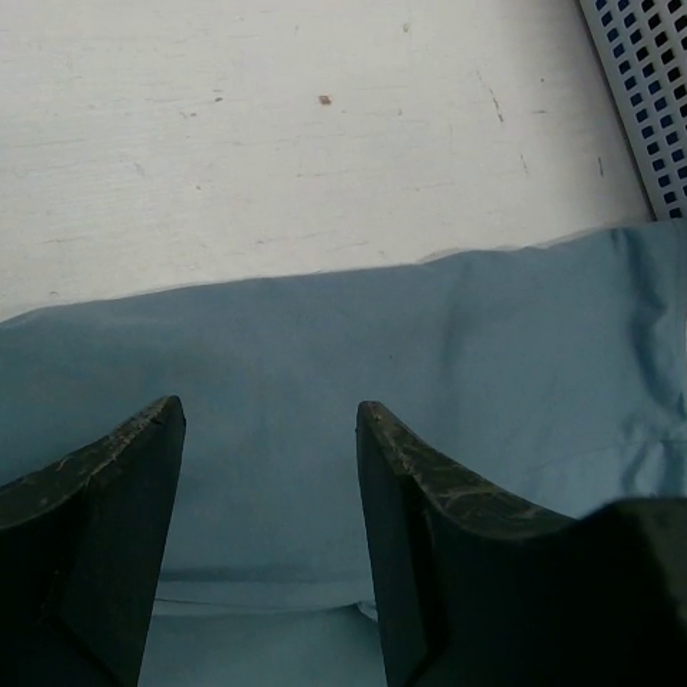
Turning the photo upside down by spinning it 180 degrees, on which side would the white perforated basket @ x=677, y=57 appear, right or left?
=> Left.
Is a left pan the correct fix for the white perforated basket @ x=677, y=57 being off-centre?
=> No.
